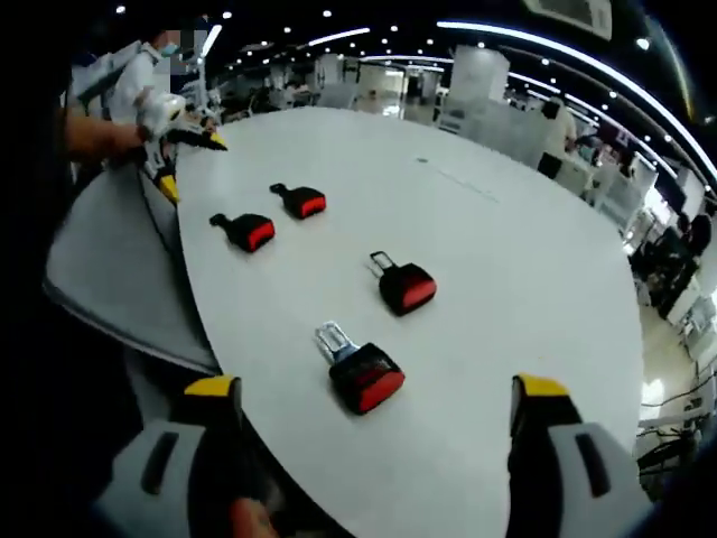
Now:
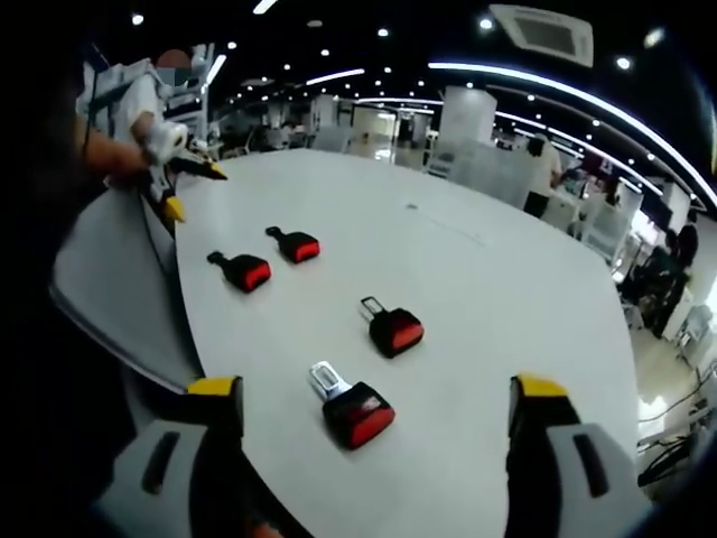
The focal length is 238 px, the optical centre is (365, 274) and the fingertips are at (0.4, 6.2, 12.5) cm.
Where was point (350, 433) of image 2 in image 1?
[357, 397]
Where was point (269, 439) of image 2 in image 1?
[273, 407]
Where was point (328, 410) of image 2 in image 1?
[335, 374]
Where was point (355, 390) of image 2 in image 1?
[364, 352]
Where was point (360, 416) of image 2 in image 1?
[369, 380]
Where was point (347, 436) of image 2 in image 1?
[355, 401]
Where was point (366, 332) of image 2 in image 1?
[376, 288]
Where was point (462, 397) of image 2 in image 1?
[472, 362]
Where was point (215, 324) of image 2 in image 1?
[217, 287]
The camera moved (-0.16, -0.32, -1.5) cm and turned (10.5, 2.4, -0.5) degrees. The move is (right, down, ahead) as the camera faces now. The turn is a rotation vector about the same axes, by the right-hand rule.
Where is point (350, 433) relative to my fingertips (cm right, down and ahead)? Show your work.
Same point in image 1: (357, 397)
Lens distortion: too large to triangulate
Depth by eye: about 15.9 cm
Right of the camera: about -1.3 cm
Down from the camera: about 12.7 cm
Offset = (right, down, depth) - fingertips = (-1.3, 12.7, 15.9) - (0.4, 6.2, 12.5) = (-1.7, 6.5, 3.4) cm
Between the fingers? no
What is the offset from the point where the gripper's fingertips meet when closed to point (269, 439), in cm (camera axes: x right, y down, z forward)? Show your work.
Same point in image 1: (273, 407)
Lens distortion: too large to triangulate
Depth by eye: about 16.0 cm
Right of the camera: about -8.5 cm
Down from the camera: about 14.7 cm
Offset = (right, down, depth) - fingertips = (-8.5, 14.7, 16.0) - (0.4, 6.2, 12.5) = (-8.9, 8.5, 3.5) cm
Between the fingers? no
